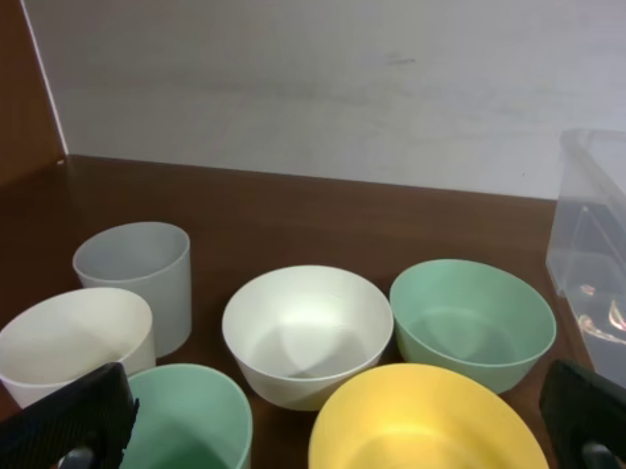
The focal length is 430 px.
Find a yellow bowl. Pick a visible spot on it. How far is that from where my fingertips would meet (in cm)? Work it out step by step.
Where the fingertips would meet: at (338, 384), depth ≈ 9.5 cm
Yellow bowl: at (412, 416), depth ≈ 26.6 cm
Forward = object depth − fingertip depth = 26.6 − 9.5 = 17.1 cm
Right of the fingertips ≈ 4.4 cm
Down from the fingertips ≈ 8.1 cm
Total distance = √(forward² + right² + down²) = √(17.1² + 4.4² + 8.1²) = 19.4 cm
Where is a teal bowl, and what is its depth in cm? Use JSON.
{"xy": [192, 430], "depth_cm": 22.3}
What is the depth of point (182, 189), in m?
0.587
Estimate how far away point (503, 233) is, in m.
0.513
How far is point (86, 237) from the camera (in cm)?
47.1
